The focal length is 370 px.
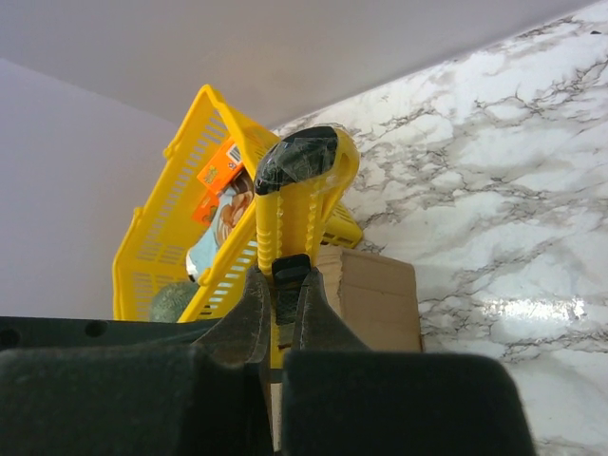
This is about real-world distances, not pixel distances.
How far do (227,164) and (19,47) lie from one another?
48.4 centimetres

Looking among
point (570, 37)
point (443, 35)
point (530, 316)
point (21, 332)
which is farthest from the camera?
point (443, 35)

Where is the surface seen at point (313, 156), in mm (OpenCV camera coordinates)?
(2, -22, 111)

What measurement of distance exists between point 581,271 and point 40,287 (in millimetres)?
882

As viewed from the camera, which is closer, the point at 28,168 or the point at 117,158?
the point at 28,168

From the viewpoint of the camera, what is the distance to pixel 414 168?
1.869 ft

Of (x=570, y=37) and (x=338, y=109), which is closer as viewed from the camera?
(x=570, y=37)

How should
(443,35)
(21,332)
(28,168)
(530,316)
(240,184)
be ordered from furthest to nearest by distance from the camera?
(28,168)
(240,184)
(443,35)
(530,316)
(21,332)

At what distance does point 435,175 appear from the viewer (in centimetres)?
54.1

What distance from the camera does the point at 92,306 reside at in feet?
2.58

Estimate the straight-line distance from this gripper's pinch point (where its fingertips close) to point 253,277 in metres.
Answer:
0.02

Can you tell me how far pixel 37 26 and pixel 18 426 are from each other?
80.5 centimetres

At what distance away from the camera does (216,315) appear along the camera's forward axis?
0.56 metres

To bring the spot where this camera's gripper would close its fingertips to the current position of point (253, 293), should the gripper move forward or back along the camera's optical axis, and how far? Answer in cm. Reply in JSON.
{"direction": "back", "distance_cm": 3.3}

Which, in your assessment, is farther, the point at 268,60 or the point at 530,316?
the point at 268,60

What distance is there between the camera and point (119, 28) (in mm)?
594

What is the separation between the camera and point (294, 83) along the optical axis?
2.284 ft

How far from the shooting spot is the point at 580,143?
41.2 cm

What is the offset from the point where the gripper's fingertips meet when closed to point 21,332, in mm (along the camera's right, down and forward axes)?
(-121, 26, 15)

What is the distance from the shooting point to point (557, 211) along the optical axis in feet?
1.36

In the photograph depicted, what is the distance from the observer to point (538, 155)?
44.3 cm

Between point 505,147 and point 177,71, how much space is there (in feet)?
1.92

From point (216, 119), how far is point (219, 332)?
0.63m

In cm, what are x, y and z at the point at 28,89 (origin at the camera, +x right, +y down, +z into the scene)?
(-55.0, -27.7, 72.7)

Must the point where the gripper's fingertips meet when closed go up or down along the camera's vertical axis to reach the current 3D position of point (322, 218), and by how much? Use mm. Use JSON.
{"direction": "up", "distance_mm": 23}

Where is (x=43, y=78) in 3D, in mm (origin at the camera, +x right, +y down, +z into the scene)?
(-533, -307, 746)

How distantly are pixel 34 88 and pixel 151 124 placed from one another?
0.23 m
